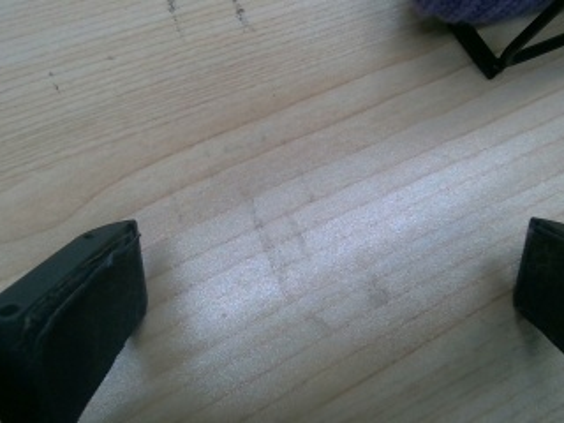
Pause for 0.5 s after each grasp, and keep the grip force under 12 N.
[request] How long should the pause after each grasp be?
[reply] The pause should be 0.5 s.
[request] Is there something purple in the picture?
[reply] Yes, there is.
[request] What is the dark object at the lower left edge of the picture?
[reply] It is one of the gripper's black fingers.
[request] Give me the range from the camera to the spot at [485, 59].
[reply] about 0.118m
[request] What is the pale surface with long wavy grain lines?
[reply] It is a light wooden surface, such as a tabletop.
